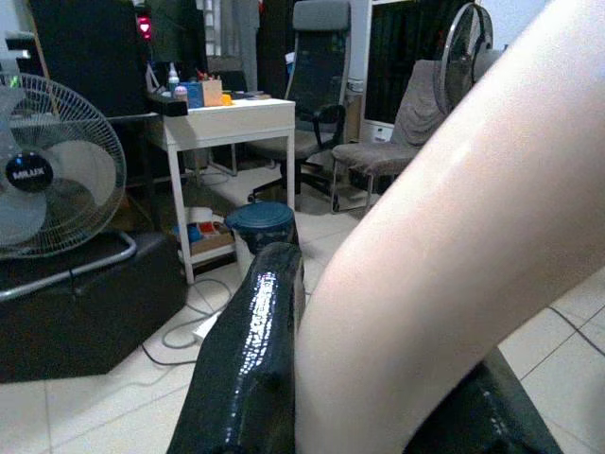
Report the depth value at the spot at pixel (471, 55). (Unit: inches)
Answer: Roughly 49.3 inches.
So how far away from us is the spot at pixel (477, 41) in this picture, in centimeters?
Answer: Roughly 124.4 centimeters.
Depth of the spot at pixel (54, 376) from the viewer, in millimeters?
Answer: Roughly 1042 millimeters.
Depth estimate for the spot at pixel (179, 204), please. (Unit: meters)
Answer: Roughly 1.312 meters.
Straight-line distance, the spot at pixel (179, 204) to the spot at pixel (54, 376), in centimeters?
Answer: Roughly 60.6 centimeters.
